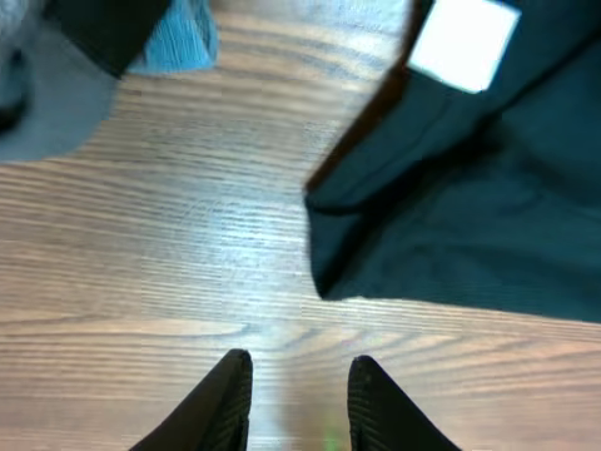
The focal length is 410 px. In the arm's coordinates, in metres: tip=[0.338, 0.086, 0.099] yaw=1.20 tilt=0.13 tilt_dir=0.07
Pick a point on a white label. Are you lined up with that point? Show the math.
White label: at (466, 40)
Where the gripper would land: (290, 173)
Error right in the image ≈ 0.069 m
Error up in the image ≈ 0.057 m
Image right, in the arm's axes = (cos(yaw), sin(yaw)) = (cos(1.20), sin(1.20)) = (0.362, 0.932)
Image up, in the arm's axes = (-sin(yaw), cos(yaw)) = (-0.932, 0.362)
Move = error right · image right + error up · image up = 0.069 · (0.362, 0.932) + 0.057 · (-0.932, 0.362) = (-0.028, 0.085) m
Goal = tip + move = (0.338, 0.086) + (-0.028, 0.085) = (0.310, 0.171) m
Length of the move = √((-0.028)² + 0.085²) = 0.089 m
Lined up (within 0.02 m)? 0.089 ≥ 0.02, so no
